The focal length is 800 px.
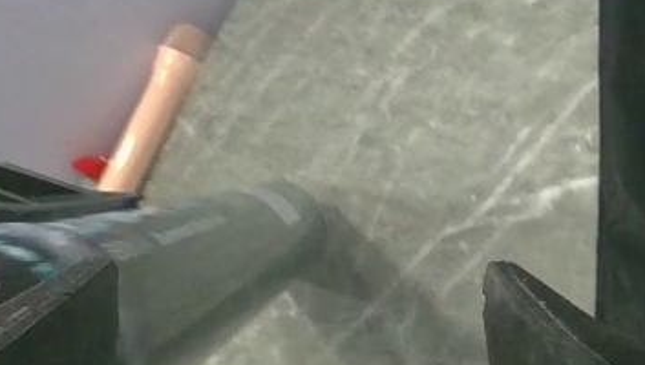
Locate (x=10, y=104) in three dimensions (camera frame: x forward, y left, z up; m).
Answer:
(0.685, 0.271, 0.067)

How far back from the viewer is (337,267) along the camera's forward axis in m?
0.523

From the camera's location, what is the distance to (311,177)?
0.570 m

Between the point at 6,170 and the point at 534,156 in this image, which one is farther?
the point at 534,156

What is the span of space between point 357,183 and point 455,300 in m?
0.121

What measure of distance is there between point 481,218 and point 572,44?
11.2 centimetres

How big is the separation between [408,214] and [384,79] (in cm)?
10.8

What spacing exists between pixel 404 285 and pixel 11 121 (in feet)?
1.316

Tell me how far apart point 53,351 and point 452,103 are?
16.12 inches

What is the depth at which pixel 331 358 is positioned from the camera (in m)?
0.501

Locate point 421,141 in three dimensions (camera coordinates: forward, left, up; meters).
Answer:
(0.507, -0.063, 0.026)

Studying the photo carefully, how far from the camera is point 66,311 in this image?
0.121 metres

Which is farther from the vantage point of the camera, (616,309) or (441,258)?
(441,258)

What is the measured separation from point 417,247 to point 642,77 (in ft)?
0.529

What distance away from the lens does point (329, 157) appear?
0.562 meters

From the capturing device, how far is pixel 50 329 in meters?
0.114

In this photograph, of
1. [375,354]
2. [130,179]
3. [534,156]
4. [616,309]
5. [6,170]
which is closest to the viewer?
[6,170]

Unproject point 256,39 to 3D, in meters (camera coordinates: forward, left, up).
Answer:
(0.678, 0.056, 0.123)

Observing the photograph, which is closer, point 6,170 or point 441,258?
point 6,170

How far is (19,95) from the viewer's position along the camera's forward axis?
2.254 feet

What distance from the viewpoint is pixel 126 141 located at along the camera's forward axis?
720 millimetres

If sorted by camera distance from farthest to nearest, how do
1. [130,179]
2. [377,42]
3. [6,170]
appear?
1. [130,179]
2. [377,42]
3. [6,170]

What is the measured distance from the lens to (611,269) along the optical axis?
0.383 m
